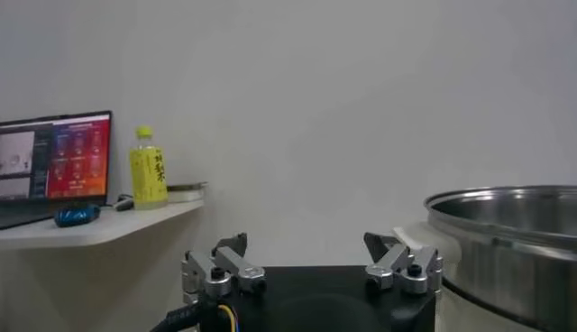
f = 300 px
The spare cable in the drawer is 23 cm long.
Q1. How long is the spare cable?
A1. 23 cm

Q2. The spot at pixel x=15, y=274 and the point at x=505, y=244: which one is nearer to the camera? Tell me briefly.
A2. Closer: the point at x=505, y=244

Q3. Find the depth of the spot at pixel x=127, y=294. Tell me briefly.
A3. Roughly 805 mm from the viewpoint.

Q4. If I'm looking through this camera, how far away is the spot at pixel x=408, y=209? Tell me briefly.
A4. About 683 mm.

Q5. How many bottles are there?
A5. There is one bottle.

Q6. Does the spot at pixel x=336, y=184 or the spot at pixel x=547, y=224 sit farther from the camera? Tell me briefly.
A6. It would be the spot at pixel x=336, y=184.

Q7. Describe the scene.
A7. Two metal gripper mechanisms flank a black surface in front of a plain, pale wall. On the left, a white shelf holds an open laptop, a blue and black object and a bottle with a yellow label. A large, shiny metal vessel stands on the right.

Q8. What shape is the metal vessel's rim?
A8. Round

